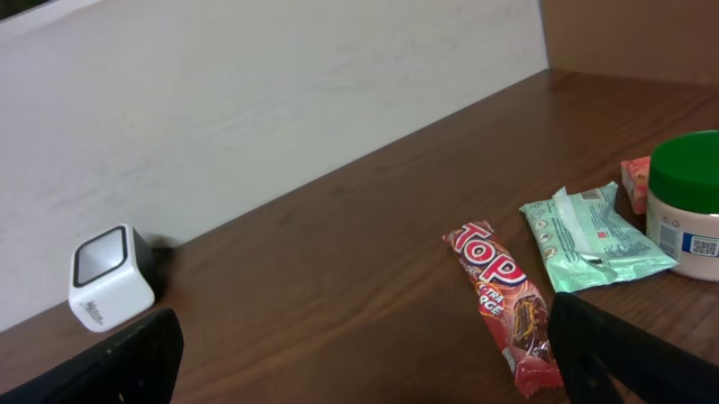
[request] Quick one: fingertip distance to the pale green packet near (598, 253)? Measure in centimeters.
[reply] Approximately 22.5 cm.
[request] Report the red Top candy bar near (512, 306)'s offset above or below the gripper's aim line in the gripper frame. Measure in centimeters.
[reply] The gripper should go 8.2 cm down.
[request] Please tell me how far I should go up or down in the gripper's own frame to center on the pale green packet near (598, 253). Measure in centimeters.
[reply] Go 6.4 cm down.
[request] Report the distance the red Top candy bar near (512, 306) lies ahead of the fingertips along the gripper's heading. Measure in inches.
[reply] About 4.2 in, forward only.
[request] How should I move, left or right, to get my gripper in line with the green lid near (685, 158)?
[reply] It's right for the green lid near (685, 158).
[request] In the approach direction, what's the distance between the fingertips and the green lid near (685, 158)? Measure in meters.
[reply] Approximately 0.139 m.
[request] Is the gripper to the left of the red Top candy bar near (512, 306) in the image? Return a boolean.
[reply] True
